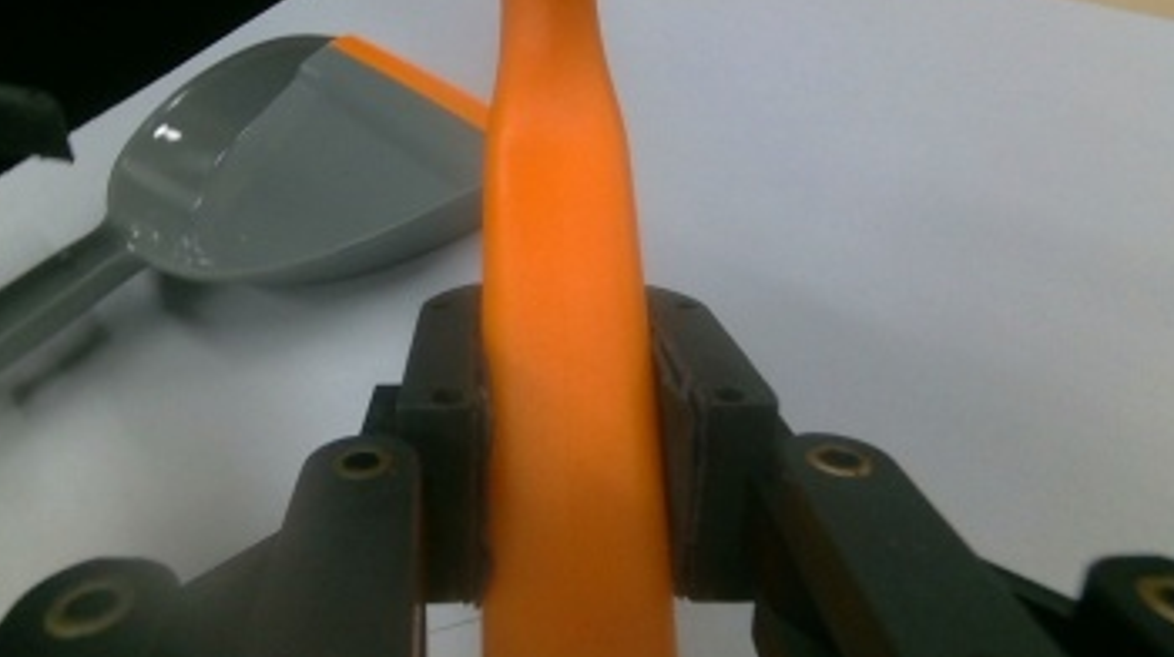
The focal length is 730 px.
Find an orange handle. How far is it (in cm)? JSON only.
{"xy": [578, 605], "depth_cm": 7.5}
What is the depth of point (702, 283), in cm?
22.9
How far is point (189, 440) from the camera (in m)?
0.25
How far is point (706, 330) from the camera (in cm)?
9.1
